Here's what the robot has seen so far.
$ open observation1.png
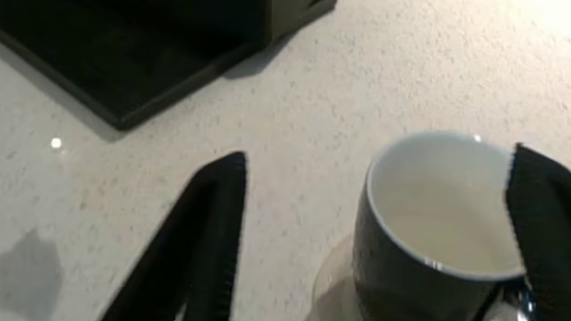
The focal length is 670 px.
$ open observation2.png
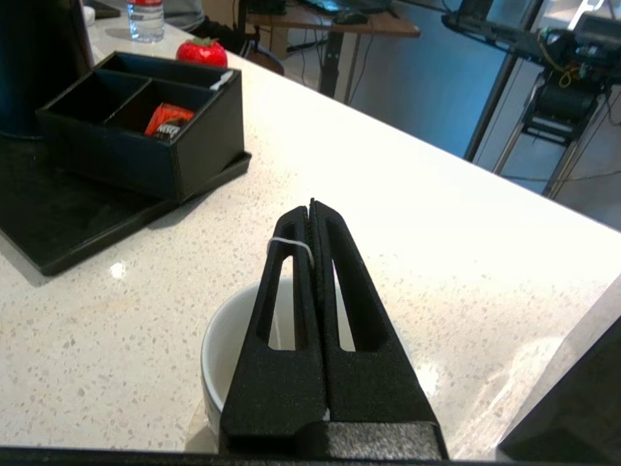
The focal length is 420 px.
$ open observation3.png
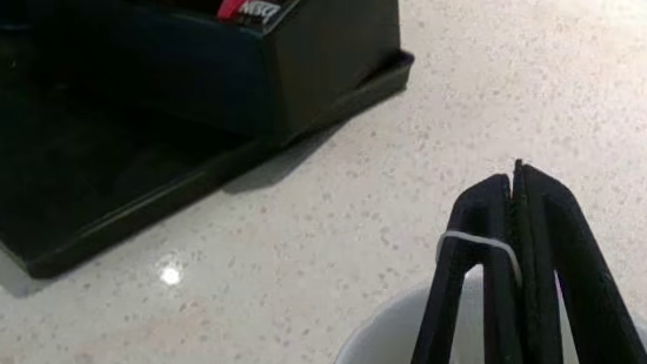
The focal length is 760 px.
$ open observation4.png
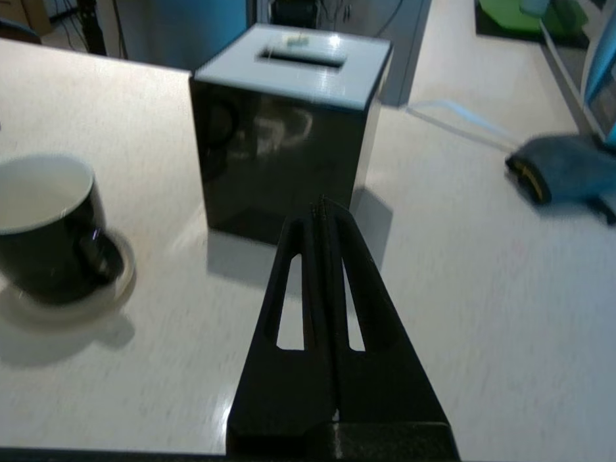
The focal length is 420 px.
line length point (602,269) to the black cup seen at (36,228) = 0.452 m
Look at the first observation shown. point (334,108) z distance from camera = 0.485 m
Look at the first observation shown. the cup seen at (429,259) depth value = 0.291 m
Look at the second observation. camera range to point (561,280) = 0.377 m
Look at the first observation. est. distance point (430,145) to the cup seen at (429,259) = 0.063 m
